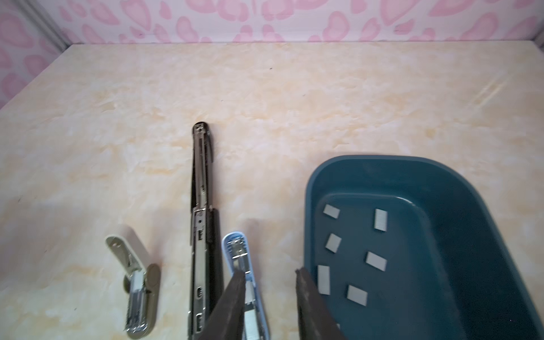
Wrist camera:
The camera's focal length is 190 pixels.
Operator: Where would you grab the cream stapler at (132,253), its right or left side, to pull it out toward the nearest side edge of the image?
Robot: Left
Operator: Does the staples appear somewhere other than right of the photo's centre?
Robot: No
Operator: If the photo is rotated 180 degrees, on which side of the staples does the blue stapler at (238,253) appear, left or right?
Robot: Right
